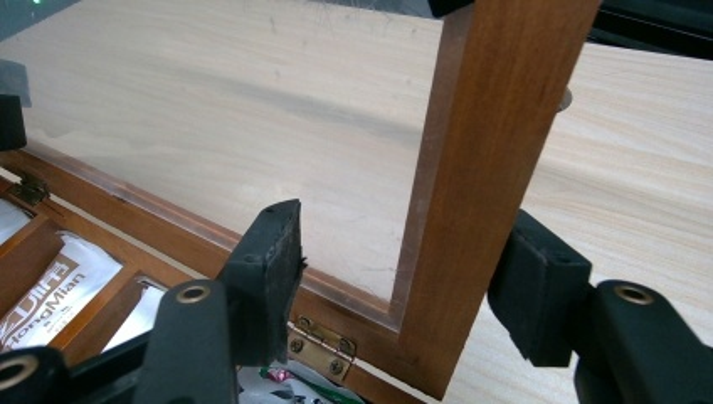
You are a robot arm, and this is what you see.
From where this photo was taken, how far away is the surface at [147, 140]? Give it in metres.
About 0.282m

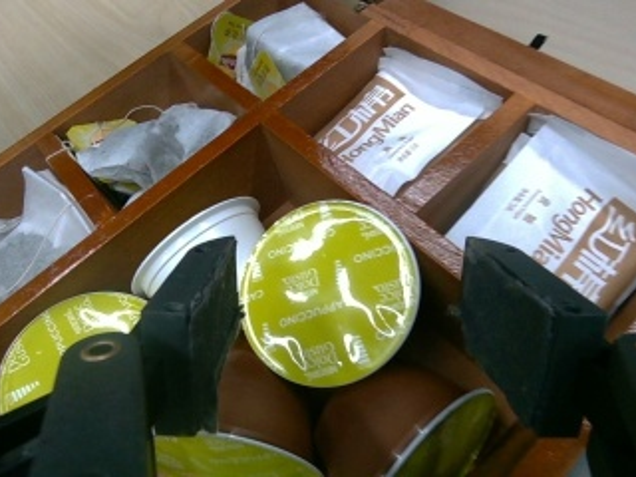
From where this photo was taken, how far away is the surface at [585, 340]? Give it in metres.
About 0.066m

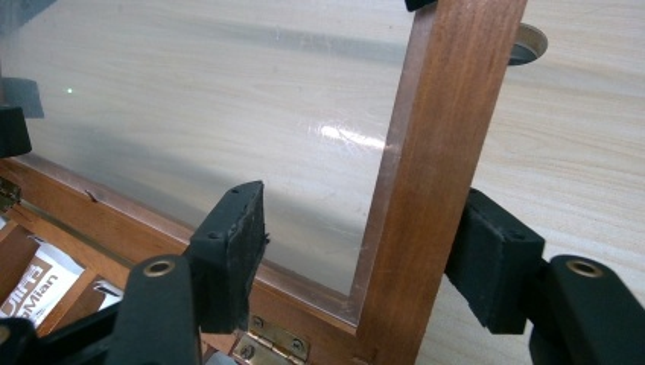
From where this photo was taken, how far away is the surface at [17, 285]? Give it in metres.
About 0.164m

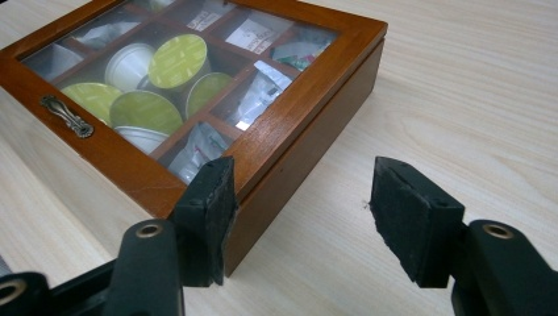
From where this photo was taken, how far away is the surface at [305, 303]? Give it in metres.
About 0.164m

